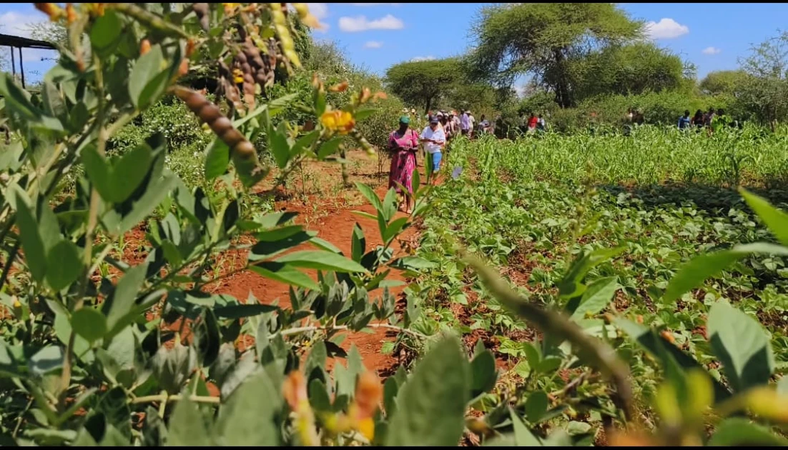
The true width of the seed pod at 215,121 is 0.4 inches.
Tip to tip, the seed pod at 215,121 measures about 2.6 inches.
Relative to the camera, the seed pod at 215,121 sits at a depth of 19.1 inches.
